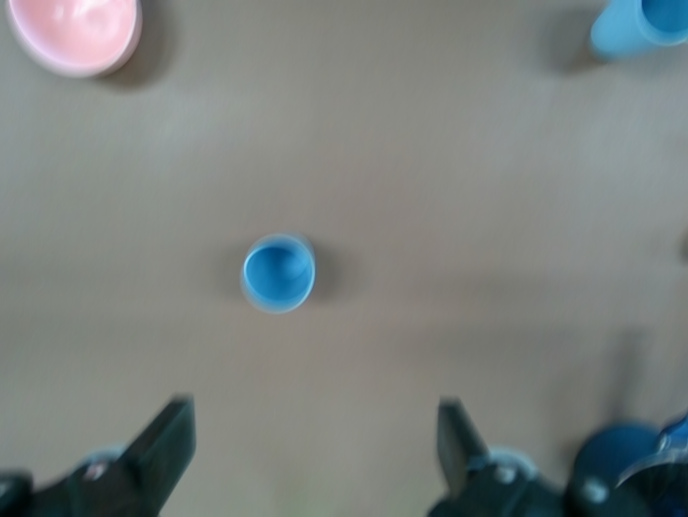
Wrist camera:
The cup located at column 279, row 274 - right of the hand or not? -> no
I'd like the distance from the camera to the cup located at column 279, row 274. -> 0.552 m
